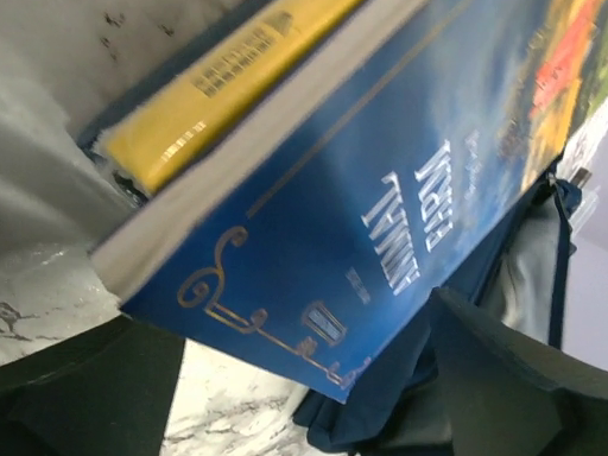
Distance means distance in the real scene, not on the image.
Q: The point at <546, 82> and the point at <532, 42>: distance?
A: Around 3.2 centimetres
Q: How much greater is the camera distance to the point at <506, 316> than to the point at <546, 82>?
A: Around 19.7 centimetres
Q: Has the point at <244, 379> got more than 20 centimetres of space between it and the camera?
A: Yes
Q: Taking depth into account, what's the distance between the point at <177, 312> and the point at <244, 379>?
A: Around 21.1 centimetres
Q: Please tell me the depth of the point at <532, 42> as seen from the camera.
A: Around 11.9 centimetres
Q: What's the camera's distance to the point at <575, 14>?
A: Around 12.9 centimetres
Q: Give me the range from the camera to the point at <469, 435>.
A: Around 10.2 centimetres
Q: The point at <469, 435> and the point at <506, 316>: distance?
A: Around 26.9 centimetres
